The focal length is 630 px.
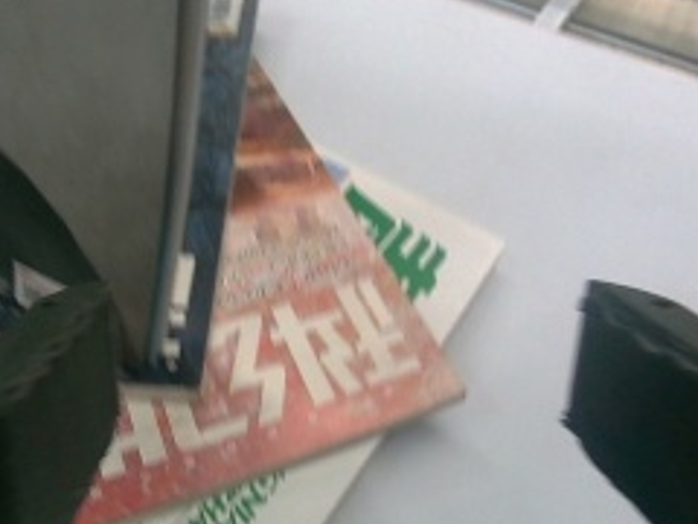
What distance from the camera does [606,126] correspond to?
13.78 inches

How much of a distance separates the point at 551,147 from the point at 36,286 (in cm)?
25.5

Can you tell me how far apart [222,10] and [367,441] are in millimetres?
234

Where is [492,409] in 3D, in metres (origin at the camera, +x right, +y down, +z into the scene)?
(0.052, 0.054, 0.234)

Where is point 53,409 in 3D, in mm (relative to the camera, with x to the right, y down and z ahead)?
(-34, 17, 69)

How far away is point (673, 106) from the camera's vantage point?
36.9 centimetres

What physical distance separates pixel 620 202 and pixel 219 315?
0.667ft

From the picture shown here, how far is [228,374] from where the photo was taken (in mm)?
202

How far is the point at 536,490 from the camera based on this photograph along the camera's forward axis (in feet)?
0.710

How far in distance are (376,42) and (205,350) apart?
24.7 centimetres

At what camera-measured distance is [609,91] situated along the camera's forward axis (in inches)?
14.63

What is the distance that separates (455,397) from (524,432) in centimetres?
4.0

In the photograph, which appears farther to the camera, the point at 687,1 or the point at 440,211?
the point at 687,1

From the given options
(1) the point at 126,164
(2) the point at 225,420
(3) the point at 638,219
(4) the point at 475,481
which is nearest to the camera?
(1) the point at 126,164

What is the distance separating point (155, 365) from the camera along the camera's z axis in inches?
7.49

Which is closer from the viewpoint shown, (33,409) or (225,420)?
(33,409)

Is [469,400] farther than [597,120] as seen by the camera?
No

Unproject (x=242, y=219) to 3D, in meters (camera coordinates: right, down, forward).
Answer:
(-0.042, -0.016, 0.244)

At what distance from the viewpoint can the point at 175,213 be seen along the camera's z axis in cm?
14.9

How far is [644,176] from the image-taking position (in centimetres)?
32.7

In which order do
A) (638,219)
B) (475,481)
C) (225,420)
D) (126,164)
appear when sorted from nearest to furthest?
1. (126,164)
2. (225,420)
3. (475,481)
4. (638,219)

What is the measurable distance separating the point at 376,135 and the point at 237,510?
0.202 m

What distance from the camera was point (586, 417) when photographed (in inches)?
3.54
